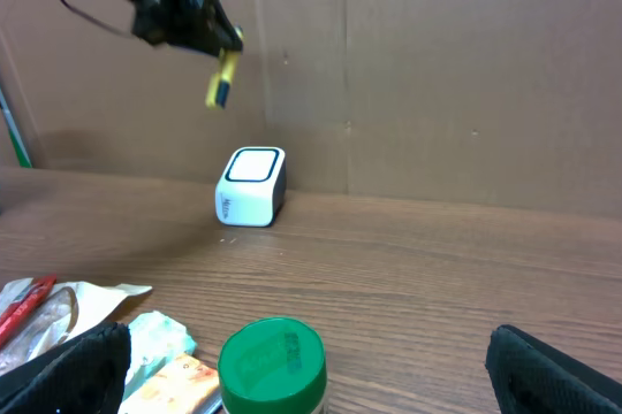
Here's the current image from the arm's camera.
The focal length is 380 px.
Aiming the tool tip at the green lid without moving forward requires 2 cm to the left and 11 cm down.
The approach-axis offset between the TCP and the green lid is 9 cm.
